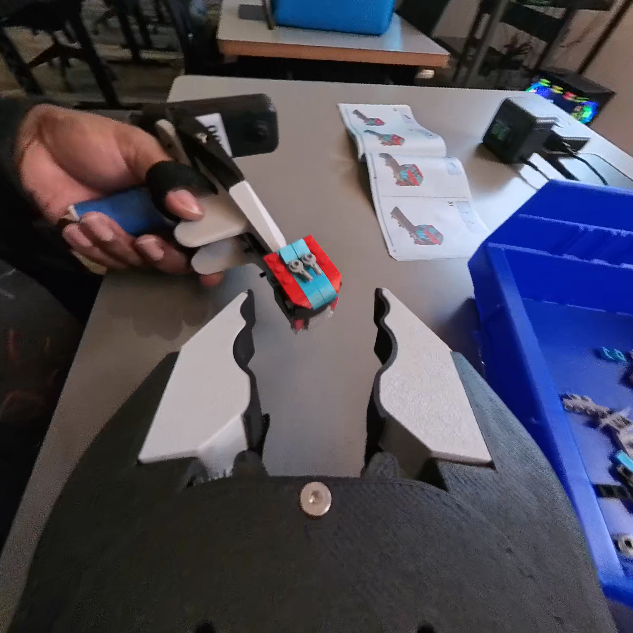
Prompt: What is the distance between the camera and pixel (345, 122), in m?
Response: 0.43

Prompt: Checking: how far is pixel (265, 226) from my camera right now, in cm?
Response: 17

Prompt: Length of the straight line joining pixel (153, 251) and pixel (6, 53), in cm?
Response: 233

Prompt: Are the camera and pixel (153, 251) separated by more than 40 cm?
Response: no

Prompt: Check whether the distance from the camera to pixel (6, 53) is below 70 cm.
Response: no

